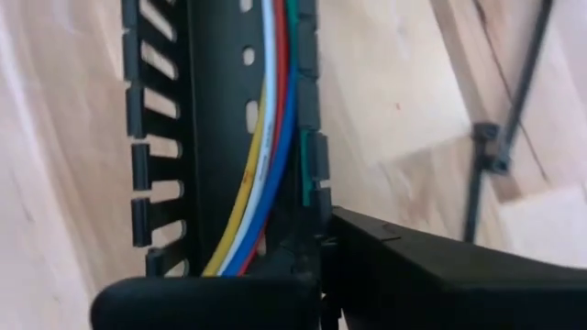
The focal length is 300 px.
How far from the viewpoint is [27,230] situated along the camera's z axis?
122 millimetres

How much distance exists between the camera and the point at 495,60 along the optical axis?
119 mm

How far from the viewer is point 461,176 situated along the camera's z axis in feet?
0.390

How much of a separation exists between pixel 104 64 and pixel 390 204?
13.1 centimetres

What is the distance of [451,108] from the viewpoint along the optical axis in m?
0.119

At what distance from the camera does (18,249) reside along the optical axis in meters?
0.122

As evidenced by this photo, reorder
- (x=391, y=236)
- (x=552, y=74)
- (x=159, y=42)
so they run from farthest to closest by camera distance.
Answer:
1. (x=552, y=74)
2. (x=159, y=42)
3. (x=391, y=236)

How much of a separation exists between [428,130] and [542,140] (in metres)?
0.046

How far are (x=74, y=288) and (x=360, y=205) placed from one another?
0.123m

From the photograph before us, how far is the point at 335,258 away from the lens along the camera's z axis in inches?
3.28

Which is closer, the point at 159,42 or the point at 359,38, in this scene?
the point at 159,42

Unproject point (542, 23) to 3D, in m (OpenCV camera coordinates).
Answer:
(0.099, -0.058, 0.118)

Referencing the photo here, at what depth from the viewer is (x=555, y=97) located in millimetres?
118

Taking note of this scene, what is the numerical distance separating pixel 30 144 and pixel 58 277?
5.7 cm

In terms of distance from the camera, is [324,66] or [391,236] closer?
[391,236]

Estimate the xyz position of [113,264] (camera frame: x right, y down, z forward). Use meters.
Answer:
(-0.075, 0.040, 0.121)

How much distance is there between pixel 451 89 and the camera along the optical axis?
11.9cm
